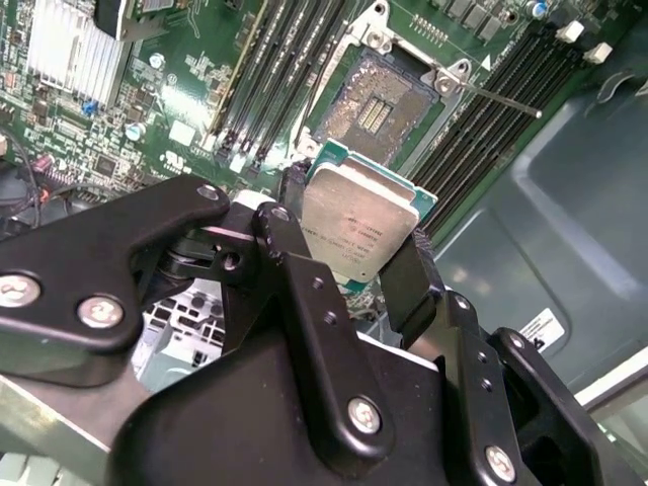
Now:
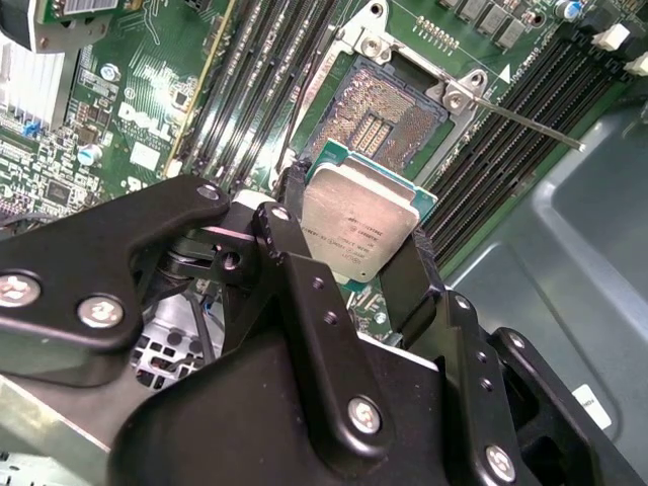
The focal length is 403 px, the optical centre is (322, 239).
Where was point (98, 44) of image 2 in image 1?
[149, 37]
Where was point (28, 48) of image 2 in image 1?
[114, 37]
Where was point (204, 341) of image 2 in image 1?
hidden
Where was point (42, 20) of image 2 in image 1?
[129, 16]
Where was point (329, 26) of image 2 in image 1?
[343, 21]
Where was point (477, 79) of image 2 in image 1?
[463, 67]
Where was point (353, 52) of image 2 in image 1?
[360, 44]
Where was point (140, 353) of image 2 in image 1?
[168, 313]
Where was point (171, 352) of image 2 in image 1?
[195, 314]
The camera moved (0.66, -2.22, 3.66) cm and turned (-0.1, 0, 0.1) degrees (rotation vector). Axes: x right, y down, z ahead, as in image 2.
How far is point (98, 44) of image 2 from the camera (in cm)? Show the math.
In image 1: (149, 37)
Lens distortion: small
Corrected for the turn = (149, 37) rotated by (0.1, 0, -0.1) degrees = (148, 36)
Parallax in x = 148 - 98 = 50 px
Pixels from centre = 148 - 322 = -174 px
Depth = (focal length * move right - pixels from centre * move ahead) / parallax = (403 * 0.66 - (-174) * 3.66) / 50 = (265.98 - (-636.84)) / 50 = 902.82 / 50 = 18.1 cm
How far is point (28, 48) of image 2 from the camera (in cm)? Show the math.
In image 1: (114, 37)
Lens distortion: small
Corrected for the turn = (114, 37) rotated by (0.1, 0, -0.1) degrees = (113, 36)
Parallax in x = 113 - 28 = 85 px
Pixels from centre = 113 - 322 = -209 px
Depth = (focal length * move right - pixels from centre * move ahead) / parallax = (403 * 0.66 - (-209) * 3.66) / 85 = (265.98 - (-764.94)) / 85 = 1030.92 / 85 = 12.1 cm
